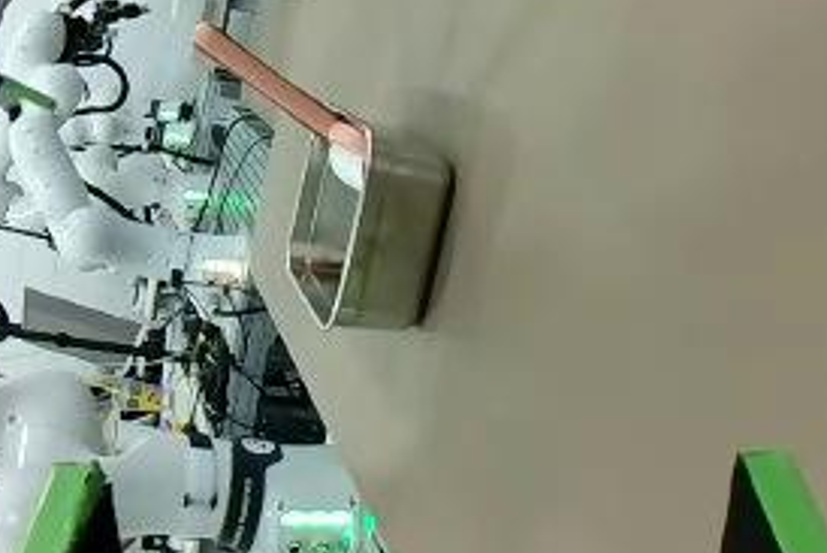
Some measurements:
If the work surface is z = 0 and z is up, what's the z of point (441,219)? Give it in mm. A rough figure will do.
about 0 millimetres

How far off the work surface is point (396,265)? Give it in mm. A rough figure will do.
about 27 millimetres

